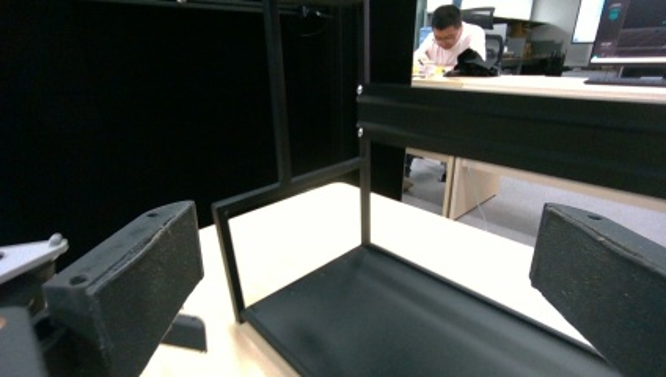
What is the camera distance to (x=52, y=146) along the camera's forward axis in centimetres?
100.0

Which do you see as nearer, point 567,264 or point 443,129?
point 567,264

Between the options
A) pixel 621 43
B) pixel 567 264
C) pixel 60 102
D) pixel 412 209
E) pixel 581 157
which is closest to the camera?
pixel 567 264

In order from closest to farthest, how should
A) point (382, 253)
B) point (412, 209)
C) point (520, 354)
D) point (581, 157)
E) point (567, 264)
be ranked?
1. point (567, 264)
2. point (581, 157)
3. point (520, 354)
4. point (382, 253)
5. point (412, 209)

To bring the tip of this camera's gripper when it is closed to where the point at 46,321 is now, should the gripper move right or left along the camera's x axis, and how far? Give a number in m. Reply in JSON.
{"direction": "left", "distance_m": 0.056}

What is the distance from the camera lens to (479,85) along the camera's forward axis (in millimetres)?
1526

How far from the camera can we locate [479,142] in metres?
0.292

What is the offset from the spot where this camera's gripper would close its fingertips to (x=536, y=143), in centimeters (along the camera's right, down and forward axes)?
(14.7, -4.1, 14.7)

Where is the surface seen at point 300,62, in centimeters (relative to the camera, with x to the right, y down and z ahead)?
(-14.0, -56.0, 151.3)

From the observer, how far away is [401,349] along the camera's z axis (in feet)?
0.996

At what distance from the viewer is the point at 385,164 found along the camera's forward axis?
1574 mm

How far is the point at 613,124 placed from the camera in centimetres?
22.3

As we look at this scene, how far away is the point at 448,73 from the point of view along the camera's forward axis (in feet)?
6.194

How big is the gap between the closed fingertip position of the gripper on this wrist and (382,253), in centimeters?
34.6

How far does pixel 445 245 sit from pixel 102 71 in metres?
1.122

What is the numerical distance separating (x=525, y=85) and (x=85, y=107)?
163.3cm

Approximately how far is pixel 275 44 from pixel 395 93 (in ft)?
0.410

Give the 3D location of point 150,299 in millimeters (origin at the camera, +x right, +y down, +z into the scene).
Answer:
(-38, 23, 71)

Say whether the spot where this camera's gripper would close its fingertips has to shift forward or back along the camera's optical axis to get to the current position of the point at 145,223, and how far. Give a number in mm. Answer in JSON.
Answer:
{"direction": "back", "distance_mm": 33}

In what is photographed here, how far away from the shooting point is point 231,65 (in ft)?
4.360

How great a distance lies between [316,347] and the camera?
308 mm

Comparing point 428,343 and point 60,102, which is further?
point 60,102

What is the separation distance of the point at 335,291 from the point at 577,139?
26.7 cm

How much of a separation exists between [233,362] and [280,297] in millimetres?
82

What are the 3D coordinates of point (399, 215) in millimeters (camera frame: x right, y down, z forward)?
(114, 47, 579)

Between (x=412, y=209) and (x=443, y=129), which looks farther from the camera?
(x=412, y=209)

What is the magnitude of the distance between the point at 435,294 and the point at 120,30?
1.194 metres
